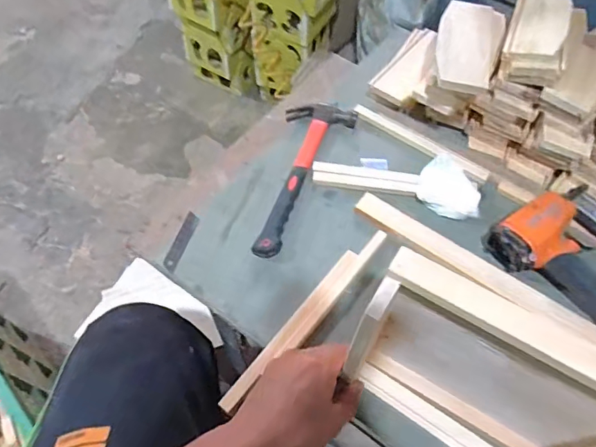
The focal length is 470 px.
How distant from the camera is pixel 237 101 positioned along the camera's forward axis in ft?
4.665

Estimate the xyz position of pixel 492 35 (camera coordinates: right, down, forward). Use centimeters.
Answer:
(26.5, -25.6, 62.0)

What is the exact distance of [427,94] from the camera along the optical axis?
635 mm

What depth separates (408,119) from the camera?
69.3 cm

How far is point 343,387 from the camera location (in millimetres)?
439

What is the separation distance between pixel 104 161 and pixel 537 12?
3.500 feet

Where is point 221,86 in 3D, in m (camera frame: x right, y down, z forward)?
(-0.231, -0.413, 1.427)

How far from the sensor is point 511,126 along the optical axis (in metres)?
0.629

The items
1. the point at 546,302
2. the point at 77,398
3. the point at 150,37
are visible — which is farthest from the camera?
the point at 150,37

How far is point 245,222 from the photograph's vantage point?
60.5 centimetres

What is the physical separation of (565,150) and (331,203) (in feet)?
1.041

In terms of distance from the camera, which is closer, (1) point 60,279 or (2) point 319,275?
(2) point 319,275

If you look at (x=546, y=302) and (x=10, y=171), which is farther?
(x=10, y=171)

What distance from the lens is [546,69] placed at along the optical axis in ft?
1.810

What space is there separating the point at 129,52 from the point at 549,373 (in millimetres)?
1540

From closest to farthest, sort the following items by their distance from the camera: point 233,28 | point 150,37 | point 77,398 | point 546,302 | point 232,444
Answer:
point 232,444 → point 77,398 → point 546,302 → point 233,28 → point 150,37

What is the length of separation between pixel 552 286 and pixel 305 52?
87.9 cm

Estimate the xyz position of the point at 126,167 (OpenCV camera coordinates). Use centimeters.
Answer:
(-45.8, -15.1, 127.9)

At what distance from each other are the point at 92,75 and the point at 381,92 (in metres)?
1.087

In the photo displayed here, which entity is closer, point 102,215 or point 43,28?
point 102,215

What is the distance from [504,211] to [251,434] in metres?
0.431

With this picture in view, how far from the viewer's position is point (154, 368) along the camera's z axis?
0.484 metres

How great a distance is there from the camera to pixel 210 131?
1385mm
